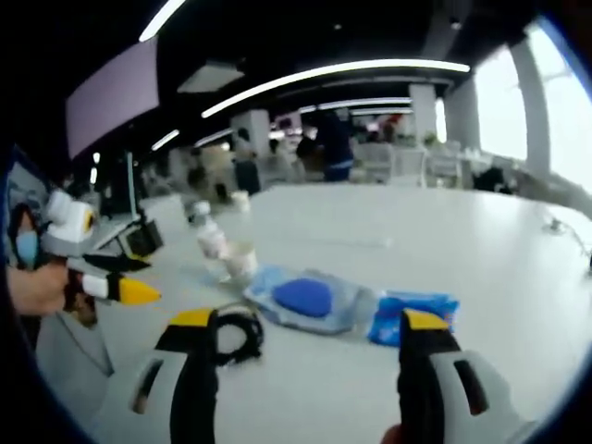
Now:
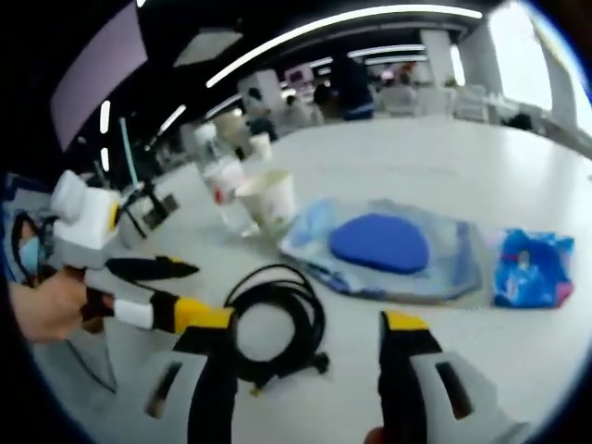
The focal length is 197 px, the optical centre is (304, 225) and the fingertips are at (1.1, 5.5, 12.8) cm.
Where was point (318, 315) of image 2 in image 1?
[260, 332]
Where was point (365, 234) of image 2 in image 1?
[296, 291]
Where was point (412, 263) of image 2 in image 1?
[318, 311]
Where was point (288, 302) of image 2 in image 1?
[244, 324]
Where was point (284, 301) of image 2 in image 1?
[242, 323]
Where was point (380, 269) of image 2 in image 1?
[299, 313]
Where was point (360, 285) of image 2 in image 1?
[286, 320]
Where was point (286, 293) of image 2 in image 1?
[243, 319]
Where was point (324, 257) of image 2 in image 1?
[269, 302]
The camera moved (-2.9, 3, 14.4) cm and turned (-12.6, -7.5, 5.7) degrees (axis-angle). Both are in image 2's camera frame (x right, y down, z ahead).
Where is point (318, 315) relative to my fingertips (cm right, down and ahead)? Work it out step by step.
Match in image 1: (260, 332)
Lens distortion: too large to triangulate
Depth ≈ 15.3 cm
Right of the camera ≈ 1.2 cm
Down from the camera ≈ 7.6 cm
Offset = (right, down, depth) − fingertips = (1.2, 7.6, 15.3) − (1.1, 5.5, 12.8) = (0.1, 2.1, 2.5) cm
Would closing now pinch that exact spot? no
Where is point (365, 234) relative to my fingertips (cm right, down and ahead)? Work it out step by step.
Match in image 1: (296, 291)
Lens distortion: too large to triangulate
Depth ≈ 20.8 cm
Right of the camera ≈ 6.7 cm
Down from the camera ≈ 1.0 cm
Offset = (right, down, depth) − fingertips = (6.7, 1.0, 20.8) − (1.1, 5.5, 12.8) = (5.6, -4.5, 8.0) cm
Would closing now pinch that exact spot? no
